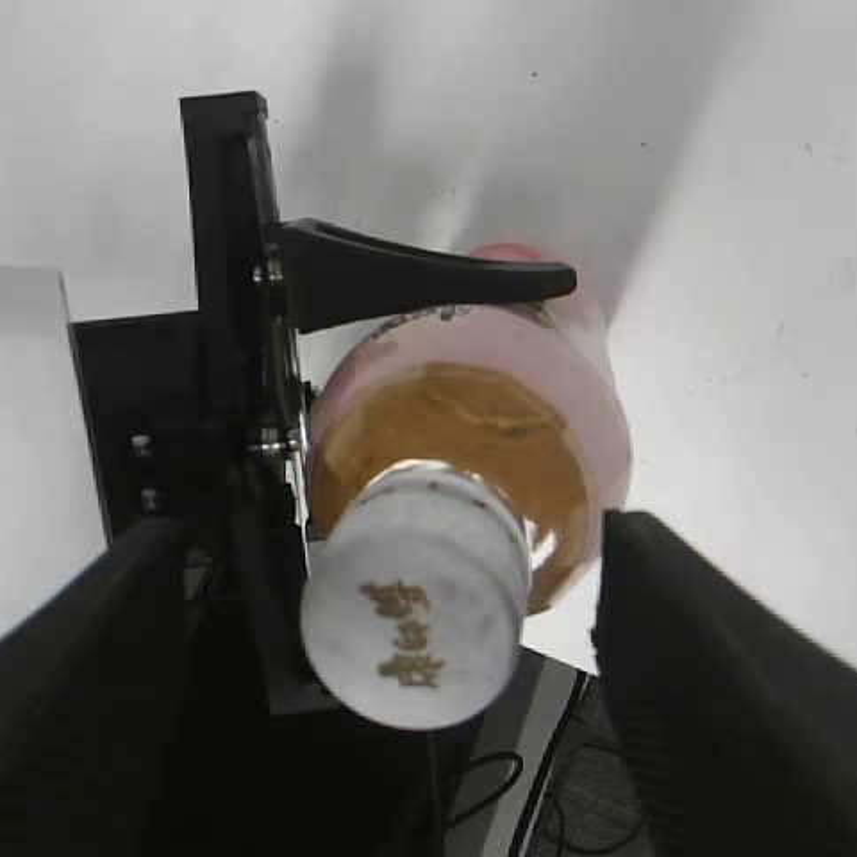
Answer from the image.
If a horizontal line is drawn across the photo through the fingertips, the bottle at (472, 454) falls above it.
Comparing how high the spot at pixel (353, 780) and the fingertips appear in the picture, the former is lower.
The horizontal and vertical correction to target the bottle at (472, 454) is 1.3 centimeters right and 0.8 centimeters up.
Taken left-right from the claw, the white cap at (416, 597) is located 0.3 centimeters right.
